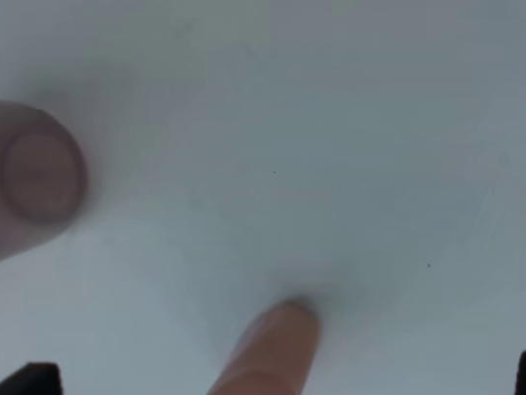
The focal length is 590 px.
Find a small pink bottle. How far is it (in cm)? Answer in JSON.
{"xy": [28, 210], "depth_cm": 23.5}
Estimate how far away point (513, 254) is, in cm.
25.5
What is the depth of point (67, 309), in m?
0.29
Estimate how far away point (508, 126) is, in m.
0.25
